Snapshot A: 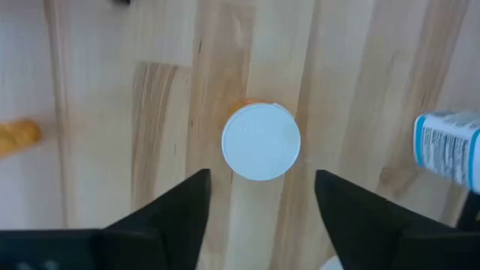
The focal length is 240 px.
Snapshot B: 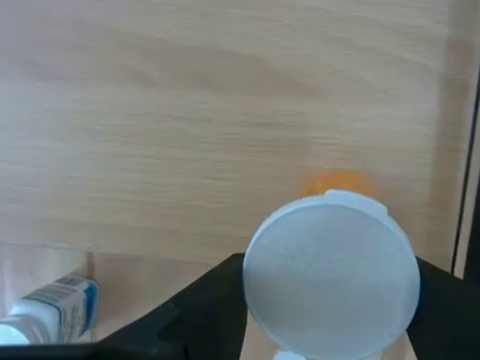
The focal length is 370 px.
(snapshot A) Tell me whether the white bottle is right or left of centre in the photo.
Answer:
right
